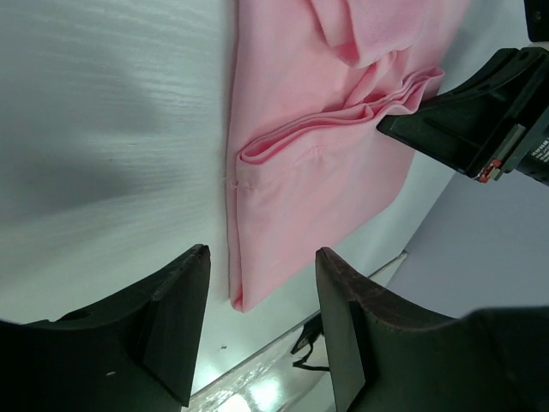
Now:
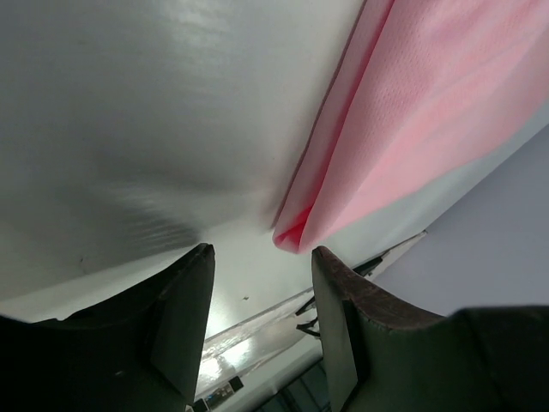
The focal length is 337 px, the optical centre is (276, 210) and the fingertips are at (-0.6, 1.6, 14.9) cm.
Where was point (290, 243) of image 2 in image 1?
[239, 306]
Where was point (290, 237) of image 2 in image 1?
[239, 302]
